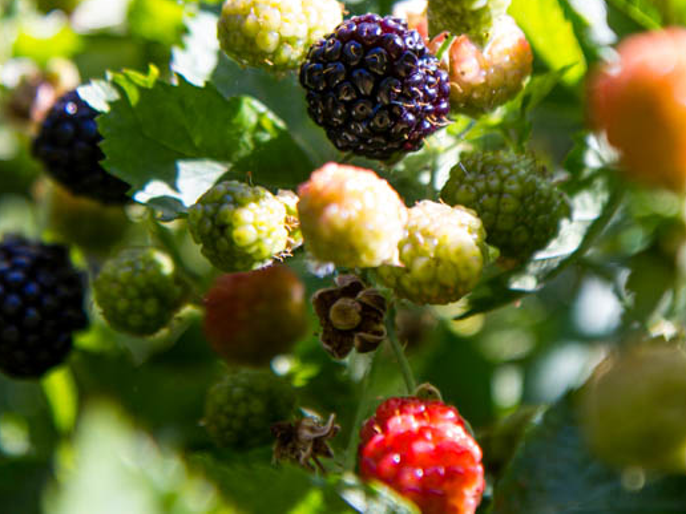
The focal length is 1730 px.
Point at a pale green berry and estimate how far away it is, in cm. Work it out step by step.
Pixel: (277, 21)
Edges: (218, 41), (338, 1)
Span in the image = √((338 − 218)² + (41 − 1)²) = 126 px
Physical span ≈ 1.3 cm
Depth = focal length × physical span ÷ span in the image = 1730 × 1.3 ÷ 126 = 17.8 cm
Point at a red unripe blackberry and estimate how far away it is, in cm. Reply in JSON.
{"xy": [673, 106], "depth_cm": 14.9}
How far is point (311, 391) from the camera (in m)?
0.20
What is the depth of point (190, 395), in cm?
21.1
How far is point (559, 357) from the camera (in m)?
0.23
